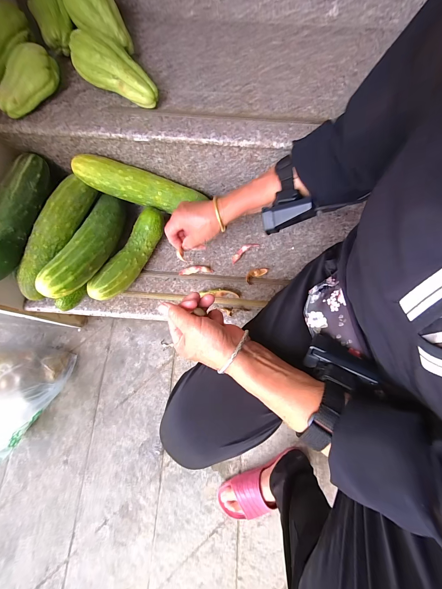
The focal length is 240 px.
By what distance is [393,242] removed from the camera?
0.17m

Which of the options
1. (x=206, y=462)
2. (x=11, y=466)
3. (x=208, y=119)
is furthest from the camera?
(x=11, y=466)

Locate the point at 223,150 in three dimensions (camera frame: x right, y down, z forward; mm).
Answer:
(4, -246, 406)

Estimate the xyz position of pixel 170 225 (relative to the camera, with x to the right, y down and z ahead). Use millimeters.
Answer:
(-87, -119, 410)

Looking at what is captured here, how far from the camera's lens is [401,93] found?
18.6 cm

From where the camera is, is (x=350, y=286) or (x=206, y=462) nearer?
(x=350, y=286)

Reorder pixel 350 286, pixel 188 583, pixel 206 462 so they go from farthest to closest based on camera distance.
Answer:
pixel 188 583 → pixel 206 462 → pixel 350 286

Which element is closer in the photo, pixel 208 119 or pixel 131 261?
pixel 208 119

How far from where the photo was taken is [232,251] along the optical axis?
52.0cm

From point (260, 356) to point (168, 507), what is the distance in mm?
588

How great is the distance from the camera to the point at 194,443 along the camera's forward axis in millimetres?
287

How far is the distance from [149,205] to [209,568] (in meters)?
0.83

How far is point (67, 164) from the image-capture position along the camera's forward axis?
46.7 cm

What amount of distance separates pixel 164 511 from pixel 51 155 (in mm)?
829

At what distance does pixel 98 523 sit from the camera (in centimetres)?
58.4

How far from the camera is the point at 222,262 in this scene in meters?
0.51

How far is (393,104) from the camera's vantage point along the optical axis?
0.20 meters

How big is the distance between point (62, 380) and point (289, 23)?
36.66 inches

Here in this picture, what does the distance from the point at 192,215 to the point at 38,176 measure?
29.6cm

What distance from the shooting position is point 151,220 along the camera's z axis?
1.505ft

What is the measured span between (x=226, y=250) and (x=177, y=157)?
0.20 meters

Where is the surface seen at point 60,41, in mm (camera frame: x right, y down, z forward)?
(-258, -406, 383)

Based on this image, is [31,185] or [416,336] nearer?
[416,336]
